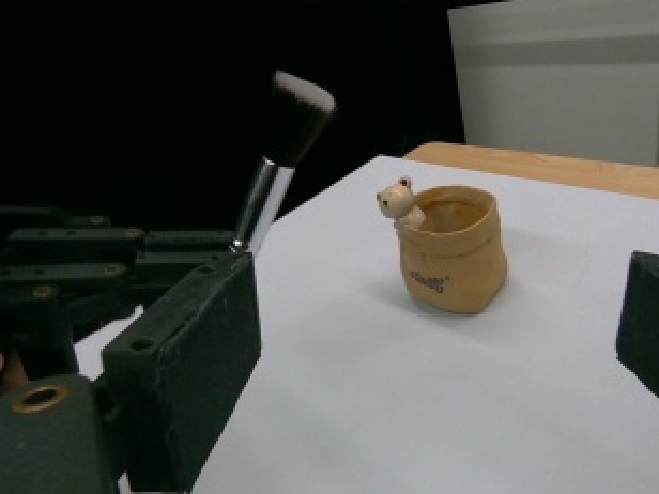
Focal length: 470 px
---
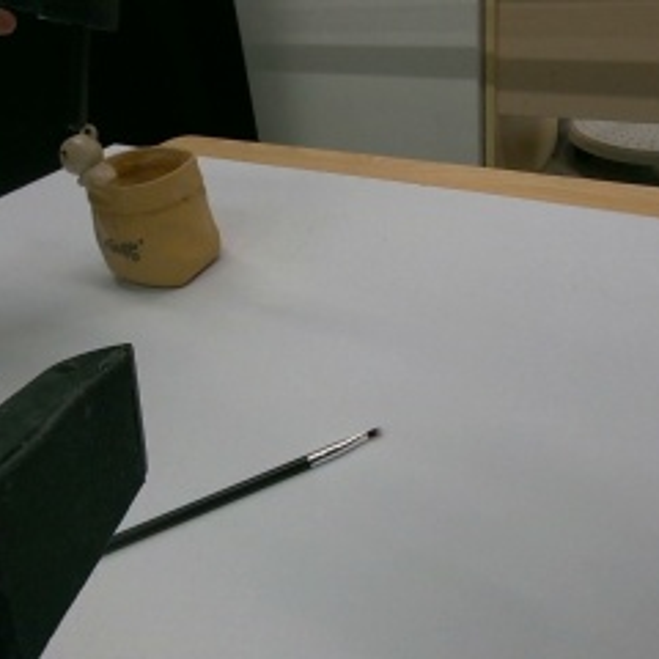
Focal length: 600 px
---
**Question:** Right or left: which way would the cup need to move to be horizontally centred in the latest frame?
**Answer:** right

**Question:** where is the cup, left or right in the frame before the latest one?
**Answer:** right

